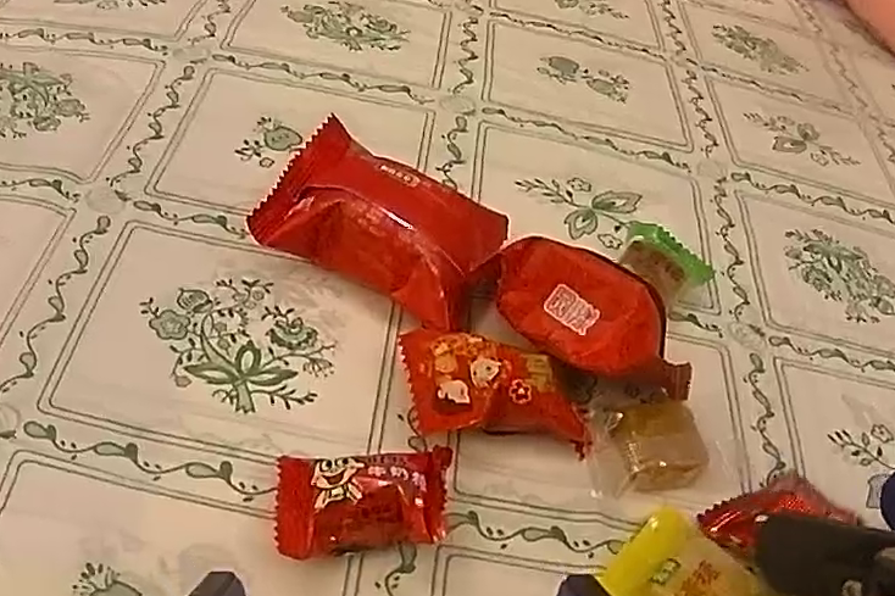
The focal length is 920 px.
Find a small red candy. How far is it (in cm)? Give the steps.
Position in the image: (360, 501)
Endpoints: (275, 509), (446, 497)
Size in the image = sqrt((446 - 275)**2 + (509 - 497)**2) = 171 px
Actual size ~ 3.7 cm
Depth = focal length * actual size / size in the image = 920 * 3.7 / 171 = 19.9 cm
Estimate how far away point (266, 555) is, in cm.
20.0
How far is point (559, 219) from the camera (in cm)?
30.1
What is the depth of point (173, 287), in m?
0.25
